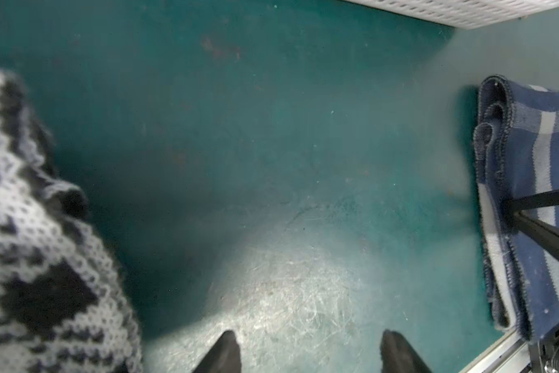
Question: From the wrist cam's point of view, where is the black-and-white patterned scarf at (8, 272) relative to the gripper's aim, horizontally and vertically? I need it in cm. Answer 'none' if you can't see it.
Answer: left 8.6 cm, up 3.5 cm

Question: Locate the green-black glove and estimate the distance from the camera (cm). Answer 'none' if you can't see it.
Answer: none

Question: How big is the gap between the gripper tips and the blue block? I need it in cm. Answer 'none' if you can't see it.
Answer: none

